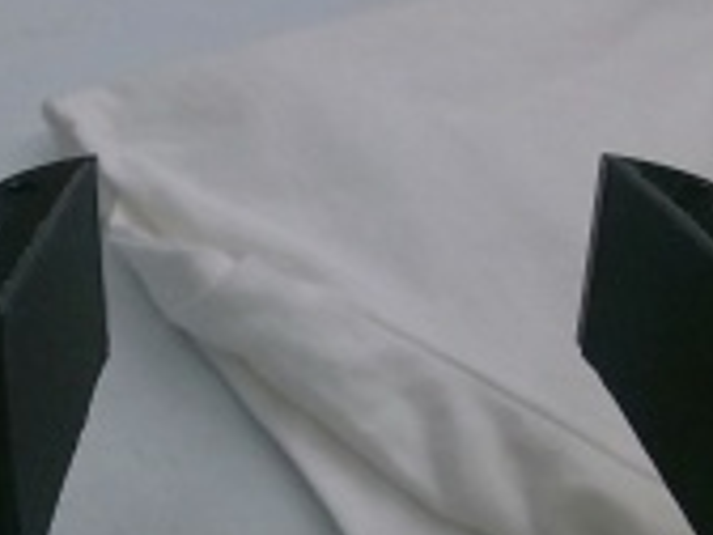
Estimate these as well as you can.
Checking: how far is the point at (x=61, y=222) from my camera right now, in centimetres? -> 9.0
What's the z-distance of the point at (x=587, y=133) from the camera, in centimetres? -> 27.9
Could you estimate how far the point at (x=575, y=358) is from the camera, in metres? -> 0.218
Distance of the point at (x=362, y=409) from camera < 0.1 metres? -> nope
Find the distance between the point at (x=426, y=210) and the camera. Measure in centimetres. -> 25.1
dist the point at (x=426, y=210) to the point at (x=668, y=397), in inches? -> 6.2
